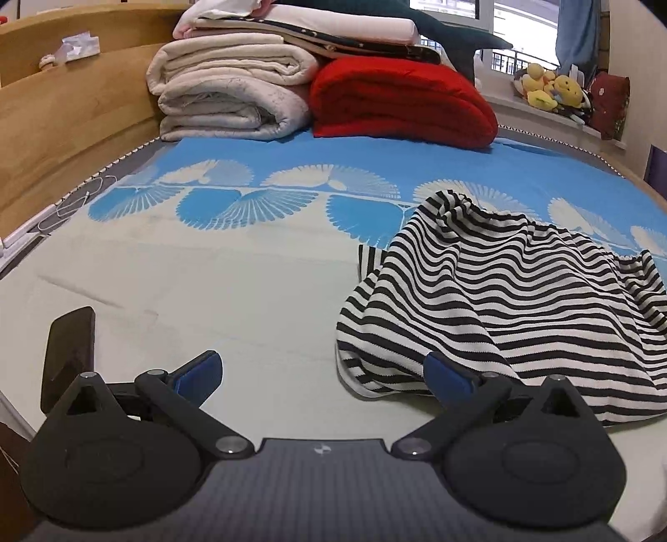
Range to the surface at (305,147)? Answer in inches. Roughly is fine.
32 inches

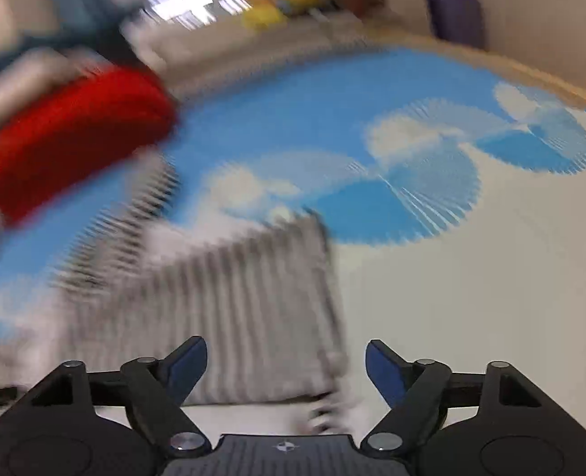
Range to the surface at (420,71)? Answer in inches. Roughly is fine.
29 inches

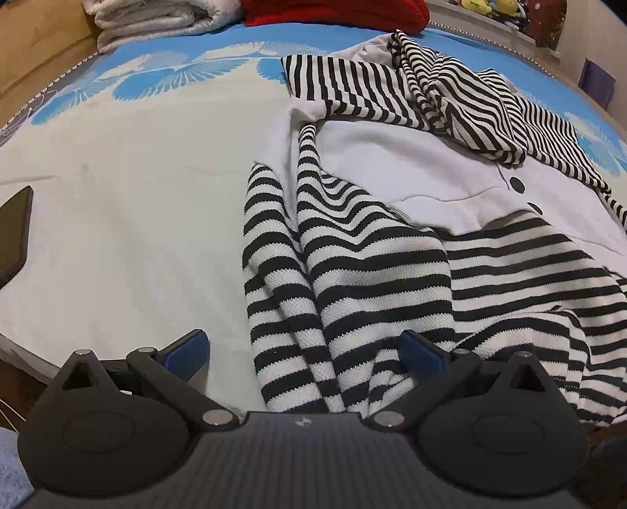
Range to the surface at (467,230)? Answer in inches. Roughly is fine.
8 inches

